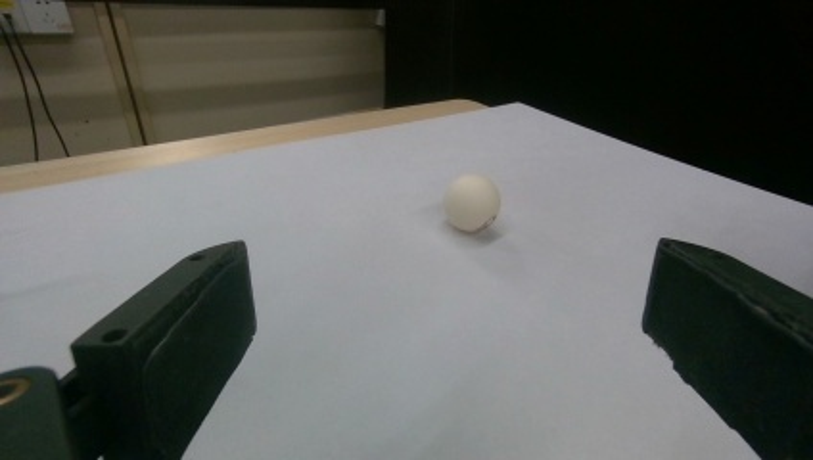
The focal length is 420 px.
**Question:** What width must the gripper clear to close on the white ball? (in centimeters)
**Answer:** 3.7 centimeters

